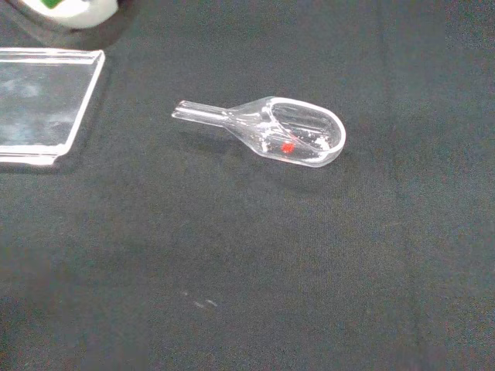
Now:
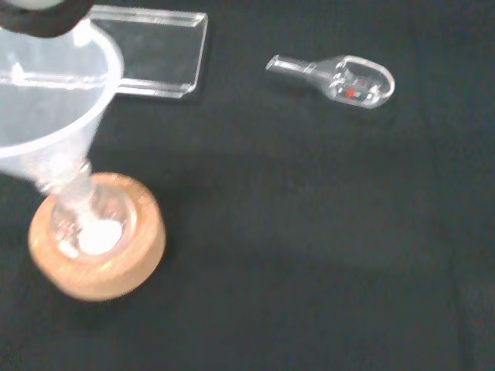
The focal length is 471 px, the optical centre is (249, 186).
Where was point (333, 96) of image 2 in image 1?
[263, 151]
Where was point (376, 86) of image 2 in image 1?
[322, 137]
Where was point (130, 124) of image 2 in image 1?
out of view
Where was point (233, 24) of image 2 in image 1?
[140, 58]
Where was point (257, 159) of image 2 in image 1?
[141, 255]
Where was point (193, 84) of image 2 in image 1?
[67, 145]
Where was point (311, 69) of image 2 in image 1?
[229, 118]
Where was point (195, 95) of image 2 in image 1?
[70, 159]
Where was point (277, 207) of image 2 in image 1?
[157, 336]
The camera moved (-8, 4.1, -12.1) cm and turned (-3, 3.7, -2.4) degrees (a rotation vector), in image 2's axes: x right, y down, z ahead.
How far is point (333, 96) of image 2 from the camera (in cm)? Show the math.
Same point in image 1: (263, 151)
Lens distortion: small
With the camera's turn undone = (263, 151) rotated by (3, -3.7, 2.4) degrees = (235, 126)
Parallax in x = 235 − 333 = -98 px
Pixels from centre = 235 − 249 = -14 px
Depth = (focal length × move right − pixels from centre × move ahead) / parallax = (471 × (-8) − (-14) × (-12.1)) / (-98) = (-3768 − 169.4) / (-98) = -3937.4 / (-98) = 40.2 cm
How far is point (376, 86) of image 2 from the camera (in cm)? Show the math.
Same point in image 1: (322, 137)
Lens distortion: small
With the camera's turn undone = (322, 137) rotated by (3, -3.7, 2.4) degrees = (294, 115)
Parallax in x = 294 − 376 = -82 px
Pixels from centre = 294 − 249 = 45 px
Depth = (focal length × move right − pixels from centre × move ahead) / parallax = (471 × (-8) − 45 × (-12.1)) / (-82) = (-3768 − (-544.5)) / (-82) = -3223.5 / (-82) = 39.3 cm
